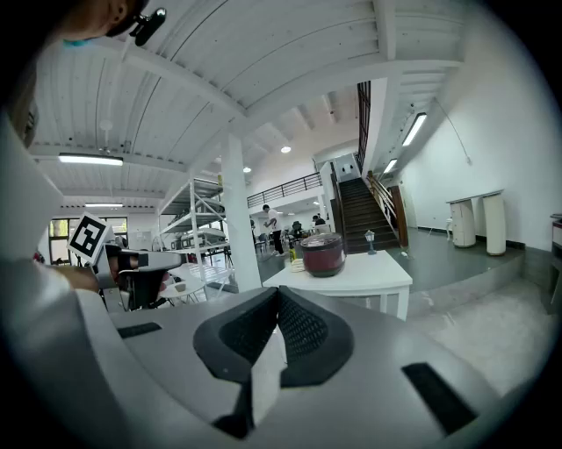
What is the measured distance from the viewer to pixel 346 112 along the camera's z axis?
17.596 feet

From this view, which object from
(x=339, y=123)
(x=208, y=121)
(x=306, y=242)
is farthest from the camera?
(x=339, y=123)

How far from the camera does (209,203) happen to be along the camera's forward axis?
1.689 m

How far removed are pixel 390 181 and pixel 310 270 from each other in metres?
6.283

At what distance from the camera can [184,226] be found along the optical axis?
201.9 centimetres

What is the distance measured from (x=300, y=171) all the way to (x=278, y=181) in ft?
4.944

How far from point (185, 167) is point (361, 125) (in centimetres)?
520.8

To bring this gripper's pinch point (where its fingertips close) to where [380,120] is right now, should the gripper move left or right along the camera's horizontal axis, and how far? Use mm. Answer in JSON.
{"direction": "right", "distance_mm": 1848}

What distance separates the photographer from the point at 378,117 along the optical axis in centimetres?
175.3

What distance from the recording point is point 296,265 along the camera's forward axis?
97.5cm

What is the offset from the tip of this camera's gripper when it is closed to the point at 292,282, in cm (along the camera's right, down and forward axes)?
(8.2, 31.0, 64.9)

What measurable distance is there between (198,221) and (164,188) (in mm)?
2906

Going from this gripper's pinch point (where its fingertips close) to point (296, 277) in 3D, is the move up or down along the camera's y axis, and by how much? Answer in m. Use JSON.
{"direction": "down", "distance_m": 0.306}

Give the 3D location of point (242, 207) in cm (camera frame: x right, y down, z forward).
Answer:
(-52.4, -21.2, 180.7)

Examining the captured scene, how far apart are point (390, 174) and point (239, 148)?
234.31 inches

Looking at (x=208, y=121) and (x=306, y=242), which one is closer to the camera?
(x=306, y=242)

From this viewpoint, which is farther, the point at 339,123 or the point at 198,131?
the point at 339,123

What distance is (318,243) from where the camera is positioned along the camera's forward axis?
2.362ft

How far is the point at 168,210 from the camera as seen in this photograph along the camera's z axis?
7.248ft

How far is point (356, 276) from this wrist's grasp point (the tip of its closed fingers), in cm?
73.2

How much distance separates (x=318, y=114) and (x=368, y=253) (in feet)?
25.294

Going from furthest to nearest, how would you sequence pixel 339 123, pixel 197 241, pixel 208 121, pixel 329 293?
1. pixel 339 123
2. pixel 208 121
3. pixel 197 241
4. pixel 329 293

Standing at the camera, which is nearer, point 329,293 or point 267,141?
point 329,293

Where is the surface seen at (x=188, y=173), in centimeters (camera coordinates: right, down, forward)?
(-208.4, -112.1, 255.8)

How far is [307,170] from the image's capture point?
740.0 centimetres

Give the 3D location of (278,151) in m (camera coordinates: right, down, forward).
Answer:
(-0.104, -4.648, 8.030)

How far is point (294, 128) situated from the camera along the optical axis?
653.2cm
